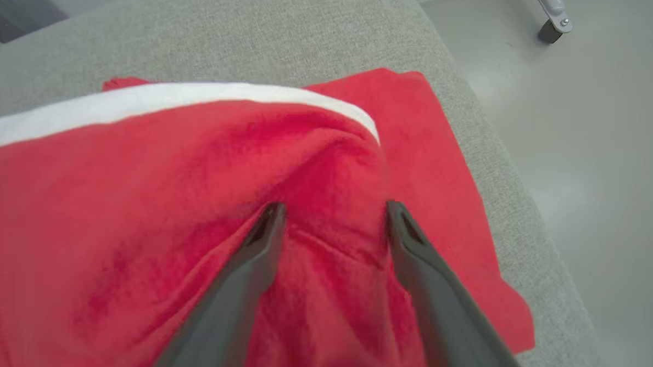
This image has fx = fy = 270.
### Estimate the distance from the camera to the point at column 314, row 53. Answer in centimeters. Leave out the unit.
19.0

### Which is the far one, the point at column 463, row 9 or the point at column 161, row 72?
point at column 463, row 9

### Based on this photo, what's the distance between the point at column 314, row 53 and the point at column 299, row 33, in centimeters? Leave out the unit.
2.2

### Distance of the point at column 262, row 11 from the lens, in centimeters? Leave out the unit.
20.0

### In this picture, how far from the camera is the point at column 313, row 11, in centimeters? Leave out the unit.
20.4

### Distance from the point at column 356, row 18 to the point at column 161, row 72, in centimeters? Leave out the unit.
14.4

### Judge whether the point at column 356, row 18 lies more than 10 centimetres away from the camera.
Yes

